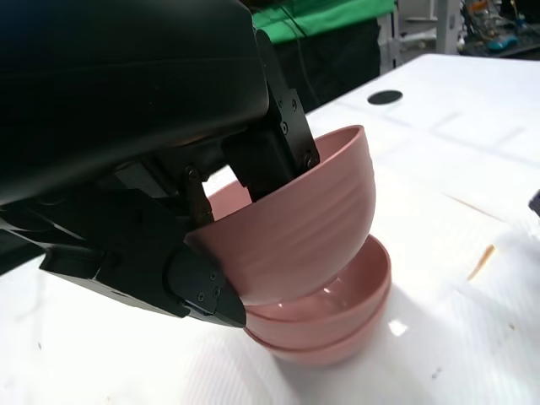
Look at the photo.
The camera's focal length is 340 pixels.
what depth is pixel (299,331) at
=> approx. 19.5 cm
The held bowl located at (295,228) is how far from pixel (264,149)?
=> approx. 3.1 cm
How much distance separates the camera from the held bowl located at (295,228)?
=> approx. 12.4 cm
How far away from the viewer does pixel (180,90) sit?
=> approx. 7.0 cm
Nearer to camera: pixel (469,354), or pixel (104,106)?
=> pixel (104,106)
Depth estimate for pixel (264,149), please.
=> approx. 12.0 cm
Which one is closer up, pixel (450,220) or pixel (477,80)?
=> pixel (450,220)
